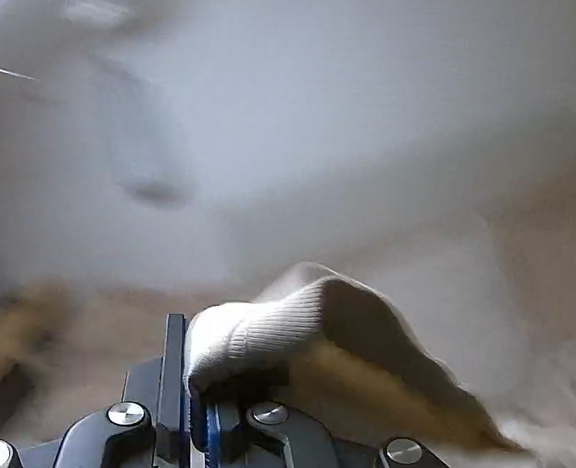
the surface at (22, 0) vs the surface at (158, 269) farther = the surface at (158, 269)
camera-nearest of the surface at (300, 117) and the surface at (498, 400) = the surface at (498, 400)
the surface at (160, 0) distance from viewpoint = 39 in
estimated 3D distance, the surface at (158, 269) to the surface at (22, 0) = 35 in
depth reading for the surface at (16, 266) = 53 in
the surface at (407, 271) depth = 36 in
